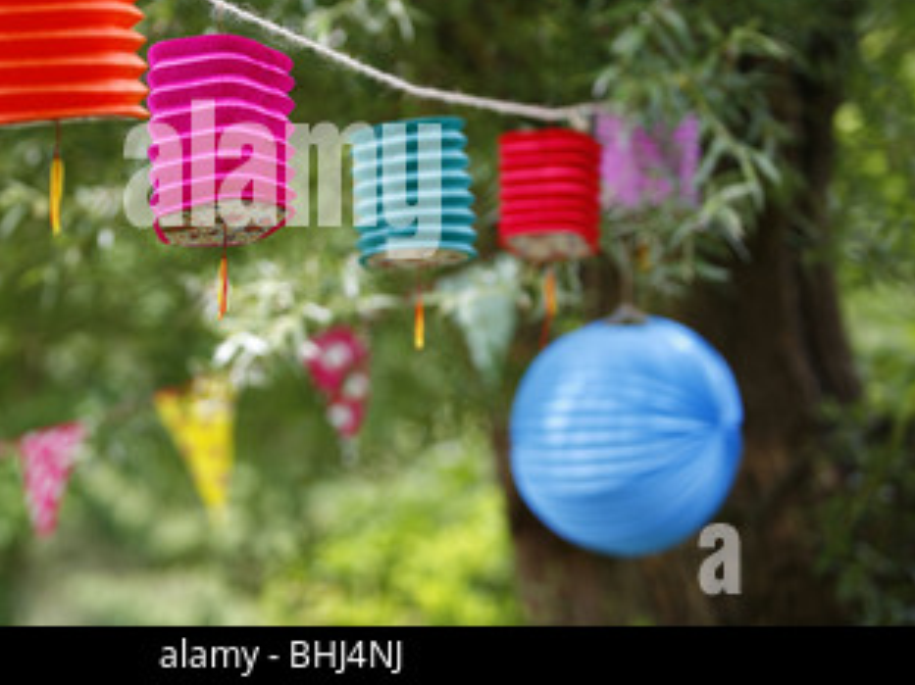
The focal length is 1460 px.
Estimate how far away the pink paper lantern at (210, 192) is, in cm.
204.5
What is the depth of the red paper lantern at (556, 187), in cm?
295.1
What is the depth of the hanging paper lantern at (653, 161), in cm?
336.9
